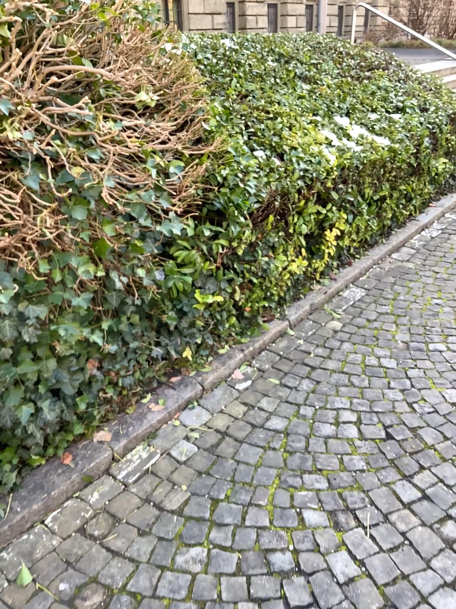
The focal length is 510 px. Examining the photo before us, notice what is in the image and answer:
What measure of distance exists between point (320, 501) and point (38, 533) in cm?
102

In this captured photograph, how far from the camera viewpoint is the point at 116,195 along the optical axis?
6.61 ft

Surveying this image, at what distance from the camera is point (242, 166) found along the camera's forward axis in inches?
103

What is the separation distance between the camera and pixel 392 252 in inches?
156

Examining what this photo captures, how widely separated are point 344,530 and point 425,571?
27 cm

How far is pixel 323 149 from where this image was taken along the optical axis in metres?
3.34

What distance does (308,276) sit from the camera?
3.35 meters

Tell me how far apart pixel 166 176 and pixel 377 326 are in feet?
4.97

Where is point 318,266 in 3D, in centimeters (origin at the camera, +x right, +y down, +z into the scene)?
(61, -21, 341)

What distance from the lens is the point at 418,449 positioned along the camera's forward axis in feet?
6.82

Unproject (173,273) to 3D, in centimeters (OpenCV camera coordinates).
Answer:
(-25, -11, 236)

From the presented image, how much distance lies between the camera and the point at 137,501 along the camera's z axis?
1.91 m

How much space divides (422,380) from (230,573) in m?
1.37

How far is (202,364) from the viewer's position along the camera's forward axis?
2.59m

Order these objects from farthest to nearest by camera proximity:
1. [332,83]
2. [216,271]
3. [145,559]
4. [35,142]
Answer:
[332,83] > [216,271] > [35,142] > [145,559]

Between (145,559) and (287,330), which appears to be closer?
(145,559)

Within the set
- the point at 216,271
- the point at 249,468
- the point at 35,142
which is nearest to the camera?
the point at 35,142

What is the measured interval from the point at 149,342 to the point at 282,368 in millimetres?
743

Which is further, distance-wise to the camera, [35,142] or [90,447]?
[90,447]

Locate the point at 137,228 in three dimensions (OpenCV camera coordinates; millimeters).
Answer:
(-374, -290, 2123)

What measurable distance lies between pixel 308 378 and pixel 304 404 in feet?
0.68

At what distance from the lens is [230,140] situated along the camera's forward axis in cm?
246

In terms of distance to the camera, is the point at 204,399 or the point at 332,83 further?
the point at 332,83
